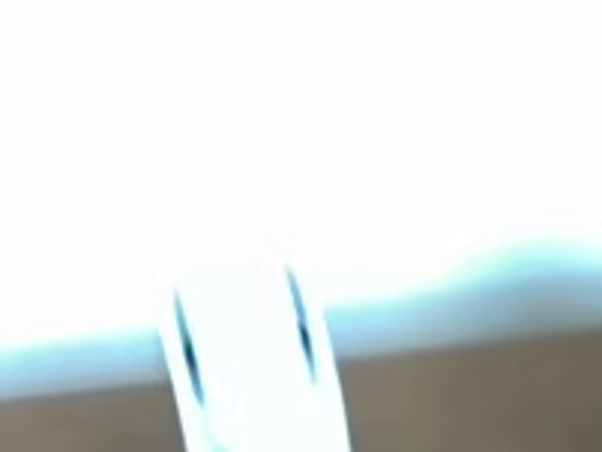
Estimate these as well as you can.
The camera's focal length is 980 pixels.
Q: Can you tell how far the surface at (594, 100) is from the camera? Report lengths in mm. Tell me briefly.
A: 575 millimetres or so.
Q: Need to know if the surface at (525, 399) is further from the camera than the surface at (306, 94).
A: yes
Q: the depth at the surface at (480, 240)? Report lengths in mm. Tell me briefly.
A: It's 630 millimetres away.
